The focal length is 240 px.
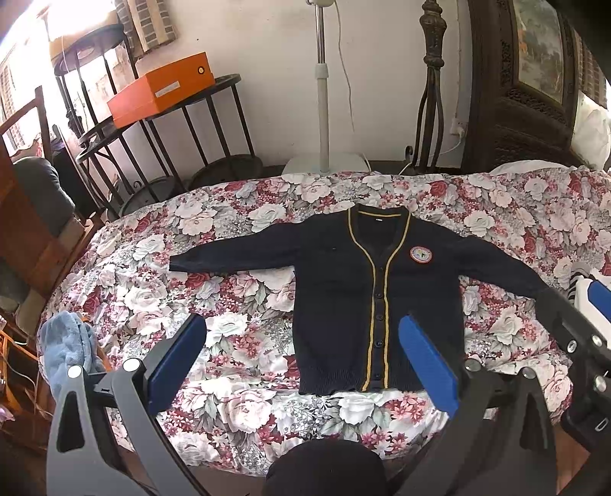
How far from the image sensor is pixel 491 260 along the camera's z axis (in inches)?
16.55

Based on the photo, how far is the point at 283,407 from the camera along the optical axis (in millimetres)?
289

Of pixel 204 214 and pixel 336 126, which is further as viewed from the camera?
pixel 336 126

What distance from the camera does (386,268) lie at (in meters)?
0.470

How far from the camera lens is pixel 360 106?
1.029 meters

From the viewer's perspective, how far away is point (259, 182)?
64.6 cm

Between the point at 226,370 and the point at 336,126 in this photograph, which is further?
the point at 336,126

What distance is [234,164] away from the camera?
1018 millimetres

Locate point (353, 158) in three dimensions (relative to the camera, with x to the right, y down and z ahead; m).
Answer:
(0.246, -0.442, 1.044)

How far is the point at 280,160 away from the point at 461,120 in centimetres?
110.2

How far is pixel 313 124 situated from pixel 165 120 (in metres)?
0.886

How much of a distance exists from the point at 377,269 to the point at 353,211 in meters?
0.166

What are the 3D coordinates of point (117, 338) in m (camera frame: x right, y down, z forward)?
(-0.412, 0.195, 0.374)

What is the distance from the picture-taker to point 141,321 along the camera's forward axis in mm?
411

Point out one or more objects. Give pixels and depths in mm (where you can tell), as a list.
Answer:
- dark carved post (434, 76)
- orange box (163, 90): 490 mm
- floral bedspread (251, 291): 475 mm
- round black metal side table (225, 81)
- white fan stand (323, 94): 734 mm

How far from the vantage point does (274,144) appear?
4.173 feet

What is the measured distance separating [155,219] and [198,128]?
0.859 metres

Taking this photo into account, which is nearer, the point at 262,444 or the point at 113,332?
the point at 262,444
